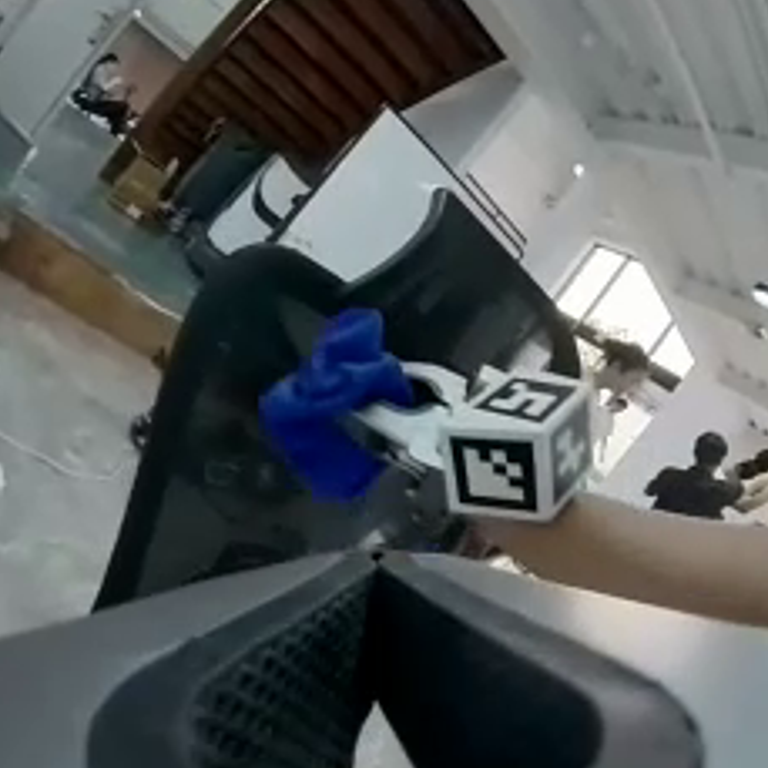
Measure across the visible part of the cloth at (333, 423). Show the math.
Real span ≈ 12.2 cm
Opposite edges: (292, 472), (390, 357)
Span in the image = √((390 - 292)² + (472 - 357)²) = 151 px
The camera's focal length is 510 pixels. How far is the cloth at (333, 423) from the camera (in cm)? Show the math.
Distance = focal length · real span / span in the image = 510 · 12.2 / 151 = 41.2 cm
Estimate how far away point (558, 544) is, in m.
0.324
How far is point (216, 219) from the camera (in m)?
3.461
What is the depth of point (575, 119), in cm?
302.7
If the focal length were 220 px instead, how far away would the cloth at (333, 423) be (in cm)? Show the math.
Distance = focal length · real span / span in the image = 220 · 12.2 / 151 = 17.8 cm
